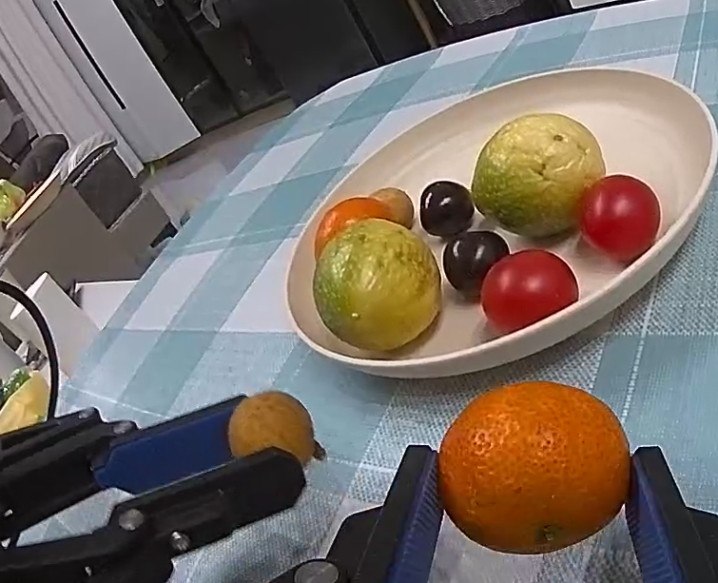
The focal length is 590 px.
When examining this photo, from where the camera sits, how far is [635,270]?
15.5 centimetres

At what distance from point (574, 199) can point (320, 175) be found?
262 mm

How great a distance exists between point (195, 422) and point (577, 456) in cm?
12.3

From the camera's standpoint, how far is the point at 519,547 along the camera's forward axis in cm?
10.6

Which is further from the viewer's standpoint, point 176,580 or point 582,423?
point 176,580

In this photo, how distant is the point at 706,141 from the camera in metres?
0.184

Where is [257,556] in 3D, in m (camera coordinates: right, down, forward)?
(-0.043, 0.096, 0.200)

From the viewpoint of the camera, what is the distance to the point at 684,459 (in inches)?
5.25

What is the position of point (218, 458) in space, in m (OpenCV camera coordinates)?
(-0.048, 0.052, 0.181)

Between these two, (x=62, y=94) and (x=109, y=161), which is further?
(x=62, y=94)

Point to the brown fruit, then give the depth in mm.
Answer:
[270, 422], 166 mm

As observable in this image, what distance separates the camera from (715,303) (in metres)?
0.162

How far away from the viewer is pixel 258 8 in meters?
2.070

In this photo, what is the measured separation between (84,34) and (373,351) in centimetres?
333.1

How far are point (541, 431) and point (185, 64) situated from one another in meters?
2.912

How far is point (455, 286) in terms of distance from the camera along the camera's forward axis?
21.9cm

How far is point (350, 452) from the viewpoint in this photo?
0.210 m

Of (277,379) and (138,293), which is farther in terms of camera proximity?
(138,293)

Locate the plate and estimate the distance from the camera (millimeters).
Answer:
(656, 112), 233 millimeters
